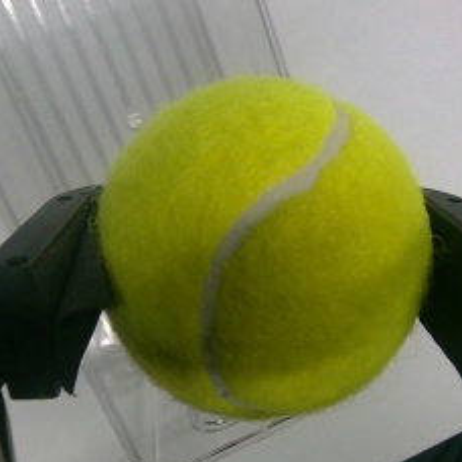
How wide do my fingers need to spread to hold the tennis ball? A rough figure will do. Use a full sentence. The breadth of the tennis ball is about 5 cm.
